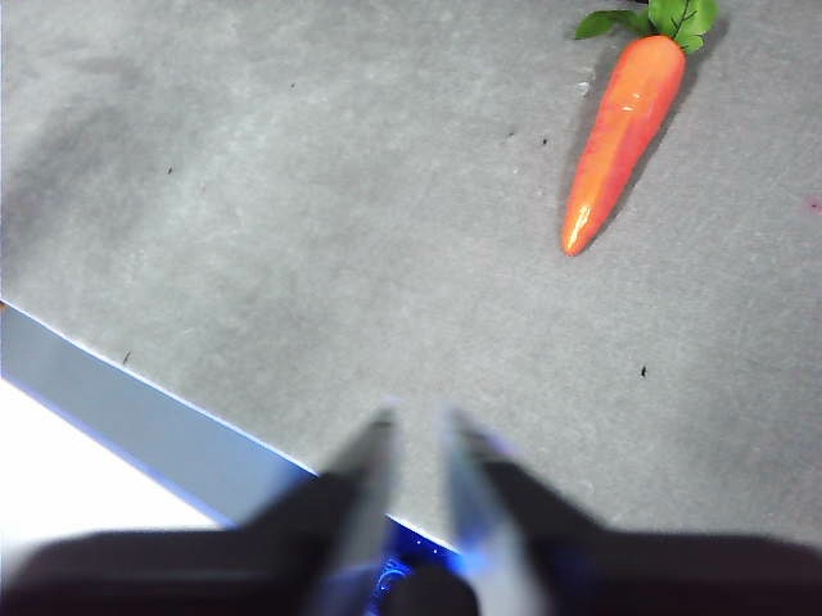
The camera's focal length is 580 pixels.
distance, fingertips to the carrot:
0.288 metres.
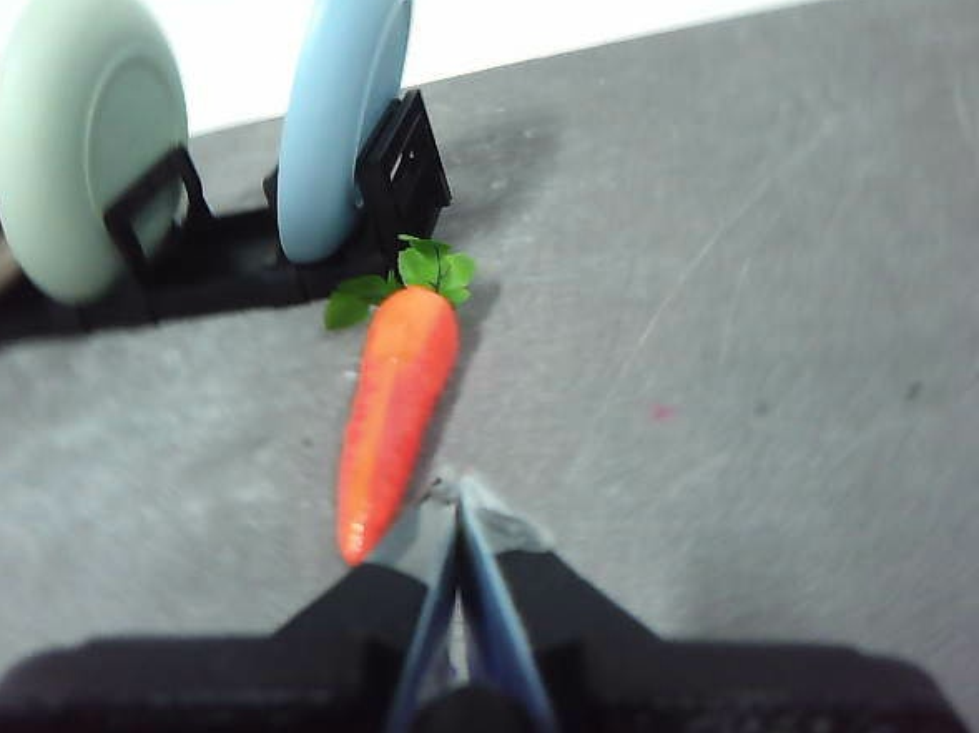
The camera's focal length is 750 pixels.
distance, fingertips to the carrot seen at <411, 338>:
0.204 metres.
